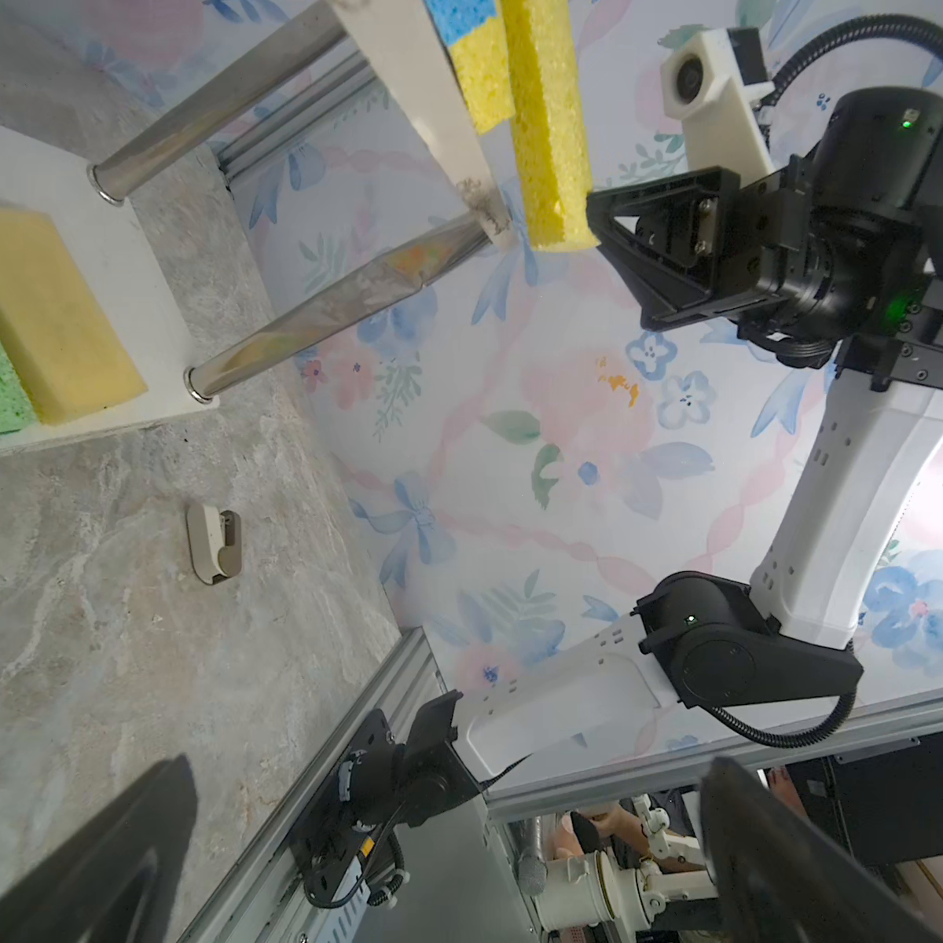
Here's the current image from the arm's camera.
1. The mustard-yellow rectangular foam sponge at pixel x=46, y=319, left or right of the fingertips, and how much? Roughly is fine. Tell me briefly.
Best guess: 232 millimeters left.
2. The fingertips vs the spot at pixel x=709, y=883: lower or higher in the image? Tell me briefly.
In the image, the fingertips appear higher than the spot at pixel x=709, y=883.
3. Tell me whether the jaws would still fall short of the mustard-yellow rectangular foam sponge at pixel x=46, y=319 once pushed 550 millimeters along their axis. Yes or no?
No.
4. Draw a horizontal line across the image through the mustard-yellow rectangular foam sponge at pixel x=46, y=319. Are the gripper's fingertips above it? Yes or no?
No.
